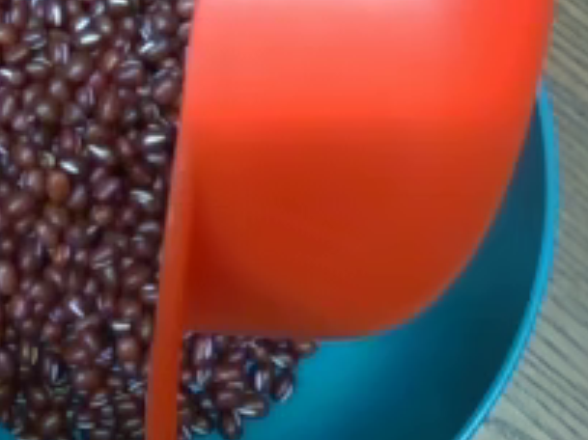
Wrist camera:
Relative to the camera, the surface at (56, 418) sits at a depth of 21.9 cm.
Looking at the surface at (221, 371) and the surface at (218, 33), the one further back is the surface at (221, 371).
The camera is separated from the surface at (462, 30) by 9.7 cm.
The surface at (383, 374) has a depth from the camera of 21.7 cm.
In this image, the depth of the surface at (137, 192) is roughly 22.5 cm.
